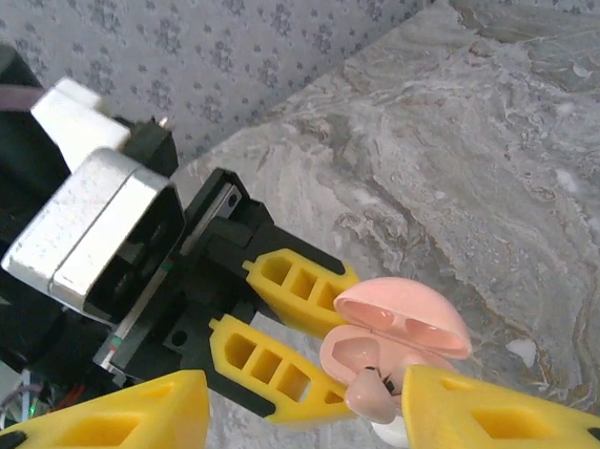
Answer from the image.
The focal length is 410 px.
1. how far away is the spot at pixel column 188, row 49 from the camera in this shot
It's roughly 24.9 in from the lens.
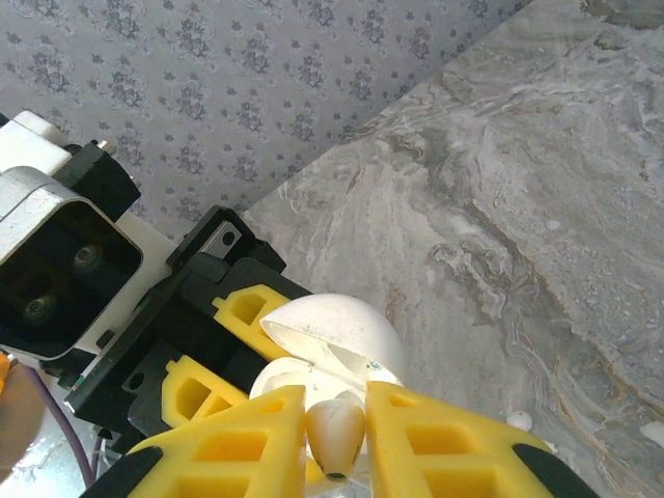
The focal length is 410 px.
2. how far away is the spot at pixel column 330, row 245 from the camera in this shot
It's roughly 19.2 in from the lens.
